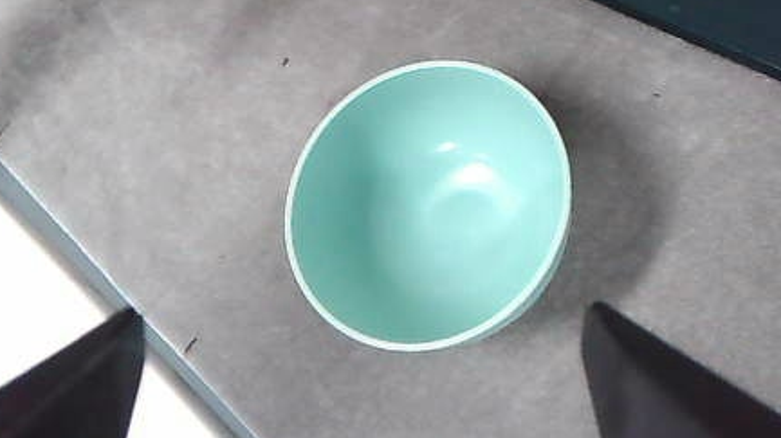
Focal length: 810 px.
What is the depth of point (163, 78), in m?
0.48
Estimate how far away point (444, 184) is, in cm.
37.2
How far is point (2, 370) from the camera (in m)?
0.45
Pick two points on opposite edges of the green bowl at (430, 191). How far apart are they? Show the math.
Physical span ≈ 11.7 cm
Opposite edges: (428, 62), (428, 348)
Span in pixels = 348 - 62 = 286 px
